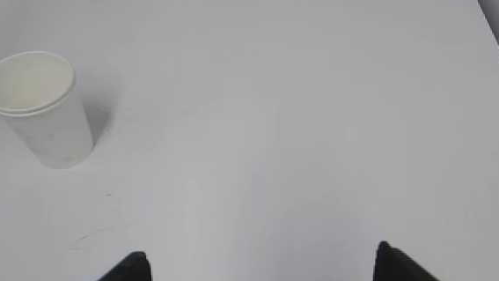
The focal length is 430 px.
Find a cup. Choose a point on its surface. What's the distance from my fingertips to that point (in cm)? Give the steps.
Where the fingertips would meet: pixel (263, 279), depth ≈ 12.1 cm
Cup: pixel (30, 90), depth ≈ 35.0 cm
Forward = object depth - fingertip depth = 35.0 - 12.1 = 22.9 cm
Right of the fingertips ≈ -19.0 cm
Down from the fingertips ≈ -10.4 cm
Straight-line distance = √(forward² + right² + down²) = √(22.9² + (-19.0)² + (-10.4)²) = 31.5 cm
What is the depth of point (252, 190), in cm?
37.8
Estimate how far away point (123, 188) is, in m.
0.376
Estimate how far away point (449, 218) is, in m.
0.374
